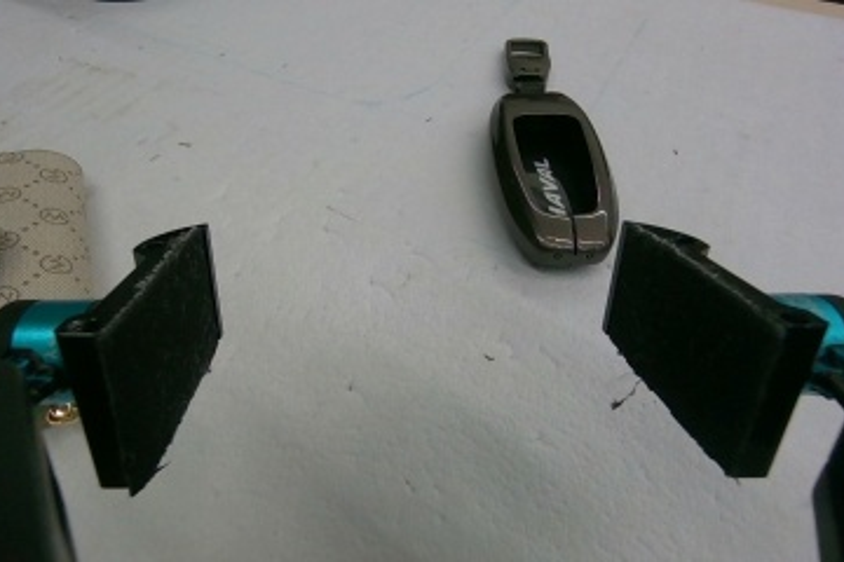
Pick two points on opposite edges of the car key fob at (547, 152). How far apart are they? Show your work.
Real size ≈ 3.9 cm
Edges: (495, 161), (599, 144)
Apparent size = √((599 - 495)² + (161 - 144)²) = 105 px
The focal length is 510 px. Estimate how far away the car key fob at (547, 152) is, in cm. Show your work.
Distance from the camera = focal length · real size / apparent size = 510 · 3.9 / 105 = 18.9 cm
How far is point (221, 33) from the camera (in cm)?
28.5
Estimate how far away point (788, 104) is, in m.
0.23
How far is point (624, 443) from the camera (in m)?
0.13
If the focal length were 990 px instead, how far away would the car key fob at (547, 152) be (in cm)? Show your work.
Distance from the camera = focal length · real size / apparent size = 990 · 3.9 / 105 = 36.8 cm
